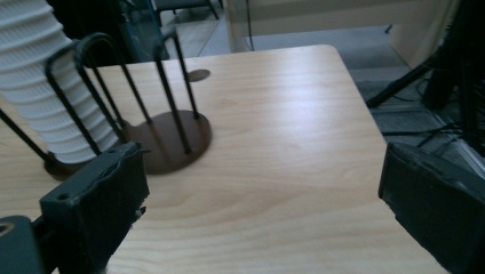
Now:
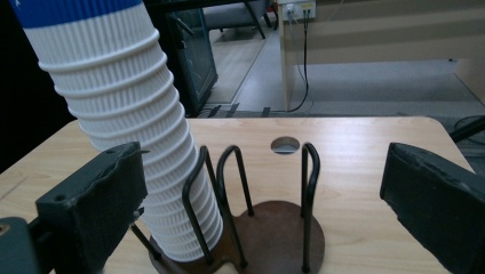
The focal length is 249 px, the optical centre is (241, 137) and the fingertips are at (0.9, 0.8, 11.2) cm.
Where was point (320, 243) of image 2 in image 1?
[205, 133]
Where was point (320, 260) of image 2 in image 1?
[204, 146]
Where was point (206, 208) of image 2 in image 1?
[93, 116]
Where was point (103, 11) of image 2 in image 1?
out of view
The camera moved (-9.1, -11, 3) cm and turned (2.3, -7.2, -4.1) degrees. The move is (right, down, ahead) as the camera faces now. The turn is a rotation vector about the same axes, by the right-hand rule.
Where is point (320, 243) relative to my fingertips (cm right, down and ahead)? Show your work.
Same point in image 1: (205, 133)
Lens distortion: small
With the camera's turn undone = (205, 133) rotated by (-2.3, 7.2, 4.1) degrees = (237, 142)
Parallax in y = 142 - 243 = -101 px
Pixels from centre = 142 - 137 = 5 px
Depth = (focal length · move down - pixels from centre · move ahead) / parallax = (249 · (-11) - 5 · 3) / (-101) = (-2739 - 15) / (-101) = -2754 / (-101) = 27.3 cm
Right of the camera ≈ 8.8 cm
Down from the camera ≈ 11.8 cm
From the fingertips = (right, down, depth) - fingertips = (8.8, 11.8, 27.3) - (0.9, 0.8, 11.2) = (7.9, 11.0, 16.1) cm
Between the fingers? no
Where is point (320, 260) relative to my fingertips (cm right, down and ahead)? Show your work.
Same point in image 1: (204, 146)
Lens distortion: small
With the camera's turn undone = (204, 146) rotated by (-2.3, 7.2, 4.1) degrees = (235, 154)
Parallax in y = 154 - 260 = -106 px
Pixels from centre = 154 - 137 = 17 px
Depth = (focal length · move down - pixels from centre · move ahead) / parallax = (249 · (-11) - 17 · 3) / (-106) = (-2739 - 51) / (-106) = -2790 / (-106) = 26.3 cm
Right of the camera ≈ 8.5 cm
Down from the camera ≈ 13.2 cm
From the fingertips = (right, down, depth) - fingertips = (8.5, 13.2, 26.3) - (0.9, 0.8, 11.2) = (7.6, 12.4, 15.1) cm
Between the fingers? no
